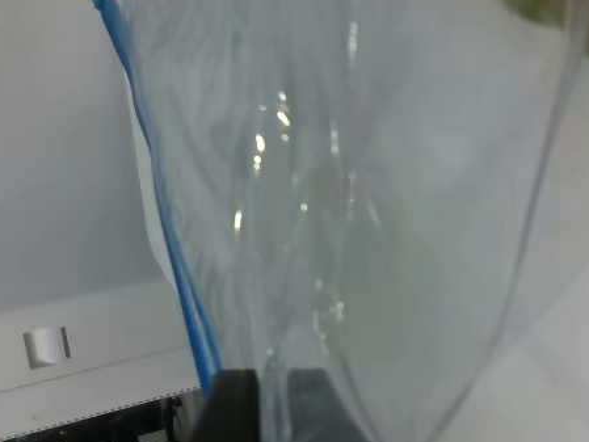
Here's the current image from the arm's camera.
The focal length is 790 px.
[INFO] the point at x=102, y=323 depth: 148.5 cm
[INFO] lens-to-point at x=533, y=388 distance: 24.7 cm
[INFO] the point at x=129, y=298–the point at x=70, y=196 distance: 74.2 cm
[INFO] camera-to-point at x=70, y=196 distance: 75.1 cm
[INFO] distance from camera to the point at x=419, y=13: 27.6 cm
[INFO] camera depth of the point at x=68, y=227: 77.4 cm
